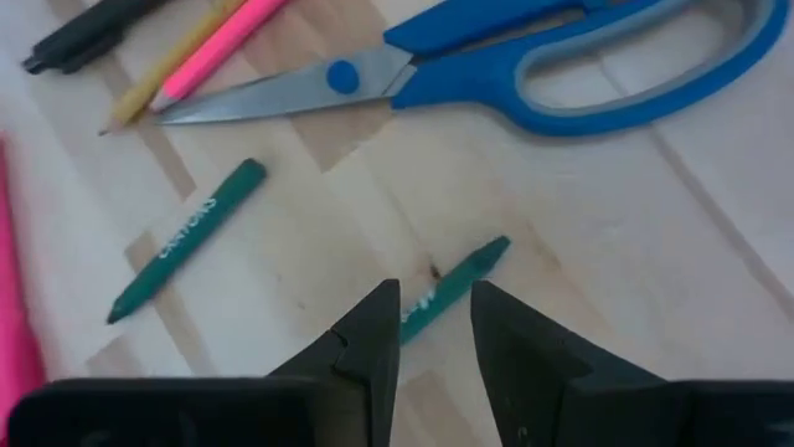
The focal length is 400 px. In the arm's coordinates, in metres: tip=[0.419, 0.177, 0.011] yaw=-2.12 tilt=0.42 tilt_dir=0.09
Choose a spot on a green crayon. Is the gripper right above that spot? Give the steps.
Green crayon: pixel (453, 288)
Going straight down, the gripper lands at: (445, 284)
Offset right in the picture ~ 0.002 m
Offset up in the picture ~ -0.001 m
Picture right, in the arm's axes = (cos(yaw), sin(yaw)) = (cos(-2.12), sin(-2.12)) = (-0.522, -0.853)
Picture up, in the arm's axes = (-sin(yaw), cos(yaw)) = (0.853, -0.522)
Move = offset right * picture right + offset up * picture up = 0.002 * (-0.522, -0.853) + (-0.001) * (0.853, -0.522) = (-0.002, -0.001) m
Target = tip + move = (0.419, 0.177) + (-0.002, -0.001) = (0.417, 0.176) m
Distance to move = sqrt((-0.002)**2 + (-0.001)**2) = 0.002 m
Lined up (within 0.02 m)? 0.002 < 0.02, so yes
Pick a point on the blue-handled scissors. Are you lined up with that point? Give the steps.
Blue-handled scissors: pixel (546, 56)
Going straight down, the gripper lands at: (445, 284)
Offset right in the picture ~ 0.028 m
Offset up in the picture ~ 0.067 m
Picture right, in the arm's axes = (cos(yaw), sin(yaw)) = (cos(-2.12), sin(-2.12)) = (-0.522, -0.853)
Picture up, in the arm's axes = (-sin(yaw), cos(yaw)) = (0.853, -0.522)
Move = offset right * picture right + offset up * picture up = 0.028 * (-0.522, -0.853) + 0.067 * (0.853, -0.522) = (0.043, -0.059) m
Target = tip + move = (0.419, 0.177) + (0.043, -0.059) = (0.462, 0.118) m
Distance to move = sqrt(0.043**2 + (-0.059)**2) = 0.073 m
Lined up (within 0.02 m)? 0.073 >= 0.02, so no
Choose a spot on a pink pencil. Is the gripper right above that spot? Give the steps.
Pink pencil: pixel (221, 47)
Going straight down, the gripper lands at: (445, 284)
Offset right in the picture ~ -0.080 m
Offset up in the picture ~ 0.081 m
Picture right, in the arm's axes = (cos(yaw), sin(yaw)) = (cos(-2.12), sin(-2.12)) = (-0.522, -0.853)
Picture up, in the arm's axes = (-sin(yaw), cos(yaw)) = (0.853, -0.522)
Move = offset right * picture right + offset up * picture up = -0.080 * (-0.522, -0.853) + 0.081 * (0.853, -0.522) = (0.111, 0.026) m
Target = tip + move = (0.419, 0.177) + (0.111, 0.026) = (0.530, 0.203) m
Distance to move = sqrt(0.111**2 + 0.026**2) = 0.114 m
Lined up (within 0.02 m)? 0.114 >= 0.02, so no
